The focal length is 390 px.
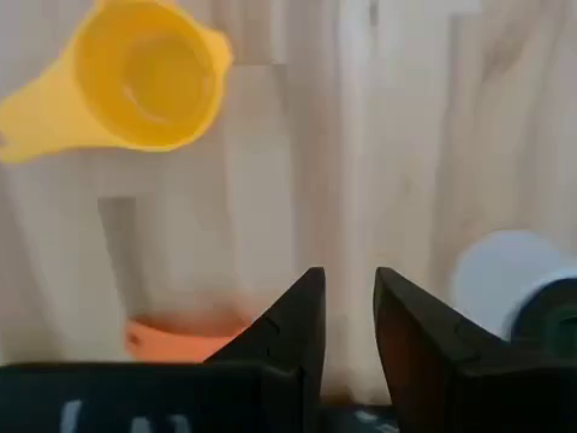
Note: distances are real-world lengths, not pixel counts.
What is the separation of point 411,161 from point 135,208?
7.97 inches

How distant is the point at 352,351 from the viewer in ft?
1.111

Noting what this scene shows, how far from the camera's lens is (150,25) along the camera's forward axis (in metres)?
0.217

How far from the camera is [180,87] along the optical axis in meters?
0.251

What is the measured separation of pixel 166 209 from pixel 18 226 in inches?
3.93

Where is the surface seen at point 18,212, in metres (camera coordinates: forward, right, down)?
(0.274, -0.182, -0.003)

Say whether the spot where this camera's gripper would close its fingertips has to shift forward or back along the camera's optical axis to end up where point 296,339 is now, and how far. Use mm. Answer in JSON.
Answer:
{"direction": "back", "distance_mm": 42}

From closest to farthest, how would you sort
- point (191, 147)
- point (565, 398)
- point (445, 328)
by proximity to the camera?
point (565, 398) → point (445, 328) → point (191, 147)

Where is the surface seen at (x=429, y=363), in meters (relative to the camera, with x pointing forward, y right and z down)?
(0.068, 0.025, 0.026)

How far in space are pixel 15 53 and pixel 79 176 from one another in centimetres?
7.9

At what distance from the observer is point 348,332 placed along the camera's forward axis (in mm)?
331

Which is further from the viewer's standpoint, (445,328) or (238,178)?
(238,178)

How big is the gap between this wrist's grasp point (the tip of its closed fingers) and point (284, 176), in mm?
181

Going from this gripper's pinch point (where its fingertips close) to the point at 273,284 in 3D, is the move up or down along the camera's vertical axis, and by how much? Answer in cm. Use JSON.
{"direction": "down", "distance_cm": 3.4}

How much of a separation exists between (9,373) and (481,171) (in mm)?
314

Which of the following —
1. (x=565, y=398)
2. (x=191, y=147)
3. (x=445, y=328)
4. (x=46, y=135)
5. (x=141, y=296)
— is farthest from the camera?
(x=141, y=296)

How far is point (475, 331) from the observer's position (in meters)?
0.067

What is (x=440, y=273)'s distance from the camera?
31.9cm

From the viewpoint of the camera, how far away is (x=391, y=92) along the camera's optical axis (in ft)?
0.876

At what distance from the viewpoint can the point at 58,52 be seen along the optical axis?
24.4cm

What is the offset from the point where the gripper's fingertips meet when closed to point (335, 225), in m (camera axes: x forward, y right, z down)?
(0.189, 0.019, -0.012)

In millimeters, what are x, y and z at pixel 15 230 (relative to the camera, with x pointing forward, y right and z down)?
(278, -187, 10)

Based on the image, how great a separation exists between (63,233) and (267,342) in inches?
10.50

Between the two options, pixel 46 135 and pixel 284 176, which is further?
pixel 284 176

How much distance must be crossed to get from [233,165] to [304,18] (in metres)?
0.106

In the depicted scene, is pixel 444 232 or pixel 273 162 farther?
pixel 444 232

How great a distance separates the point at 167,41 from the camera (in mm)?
236
